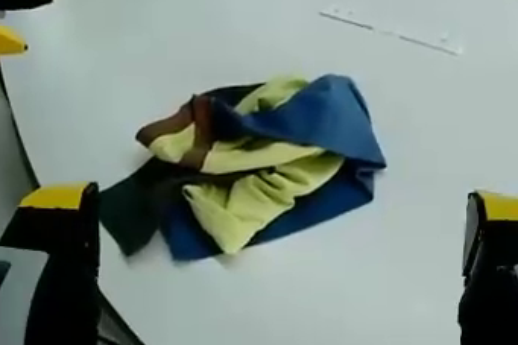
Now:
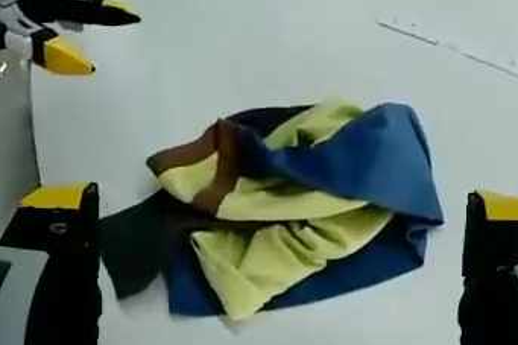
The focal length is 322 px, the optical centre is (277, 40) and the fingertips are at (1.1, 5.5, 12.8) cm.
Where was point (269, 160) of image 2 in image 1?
[238, 122]
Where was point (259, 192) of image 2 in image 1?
[232, 150]
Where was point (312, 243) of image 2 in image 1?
[281, 185]
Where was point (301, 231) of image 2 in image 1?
[270, 176]
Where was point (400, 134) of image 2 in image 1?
[342, 97]
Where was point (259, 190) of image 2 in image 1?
[232, 149]
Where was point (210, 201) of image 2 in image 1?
[195, 159]
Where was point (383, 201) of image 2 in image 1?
[334, 147]
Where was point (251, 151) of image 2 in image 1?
[222, 116]
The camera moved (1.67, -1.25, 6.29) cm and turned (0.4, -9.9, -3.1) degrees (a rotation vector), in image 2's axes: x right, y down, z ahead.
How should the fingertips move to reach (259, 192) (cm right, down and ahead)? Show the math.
Match in image 1: (232, 150)
Lens distortion: too large to triangulate
Estimated depth ≈ 22.4 cm
Right of the camera ≈ -1.4 cm
Down from the camera ≈ 11.4 cm
From the fingertips = (right, down, depth) − fingertips = (-1.4, 11.4, 22.4) − (1.1, 5.5, 12.8) = (-2.5, 5.9, 9.6) cm
Would closing now pinch that exact spot? no
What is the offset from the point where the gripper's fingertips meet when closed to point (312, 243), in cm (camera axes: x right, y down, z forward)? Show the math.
Match in image 1: (281, 185)
Lens distortion: too large to triangulate
Estimated depth ≈ 18.5 cm
Right of the camera ≈ 2.4 cm
Down from the camera ≈ 13.6 cm
From the fingertips = (right, down, depth) − fingertips = (2.4, 13.6, 18.5) − (1.1, 5.5, 12.8) = (1.3, 8.1, 5.7) cm
Would closing now pinch that exact spot? no
